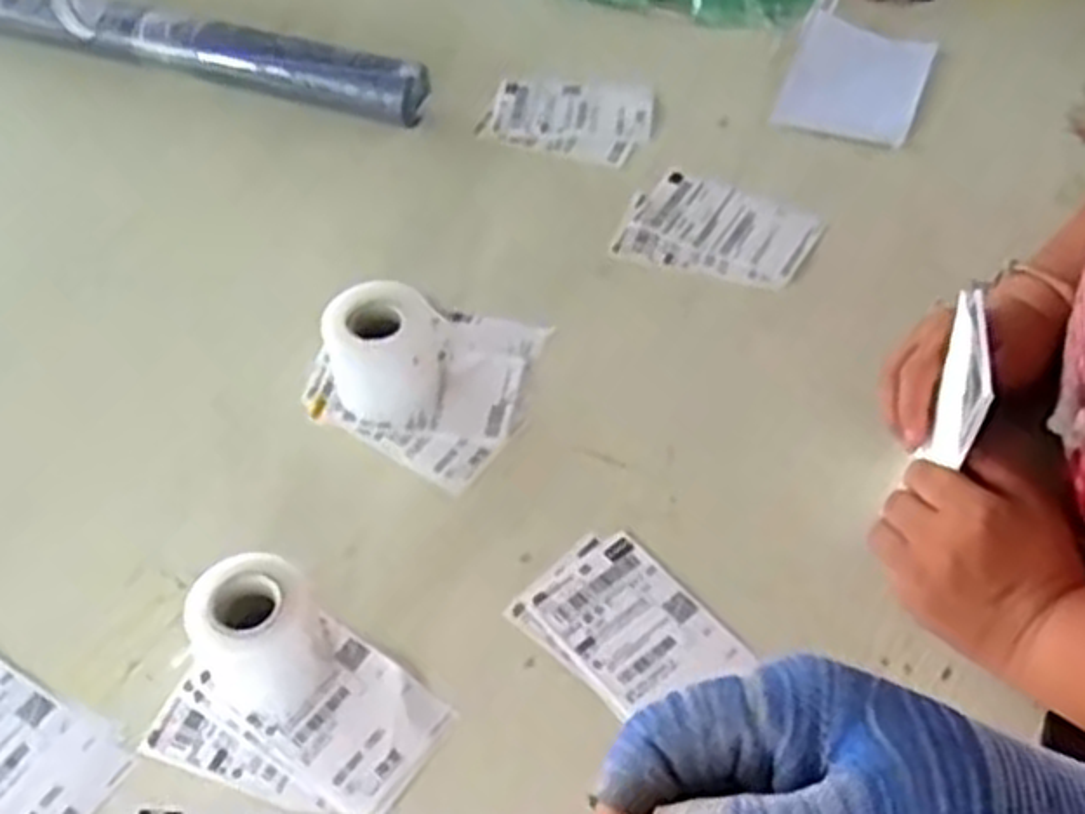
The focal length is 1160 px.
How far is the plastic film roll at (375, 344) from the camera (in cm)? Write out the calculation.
Edges: (383, 279), (382, 423)
Actual size ≈ 9.6 cm
Size in the image = √((383 − 382)² + (423 − 279)²) = 144 px
Depth = focal length × actual size ÷ size in the image = 1160 × 9.6 ÷ 144 = 77.3 cm
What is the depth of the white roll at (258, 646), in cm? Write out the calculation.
Edges: (264, 552), (265, 719)
Actual size ≈ 9.0 cm
Size in the image = √((265 − 264)² + (719 − 552)²) = 167 px
Depth = focal length × actual size ÷ size in the image = 1160 × 9.0 ÷ 167 = 62.5 cm
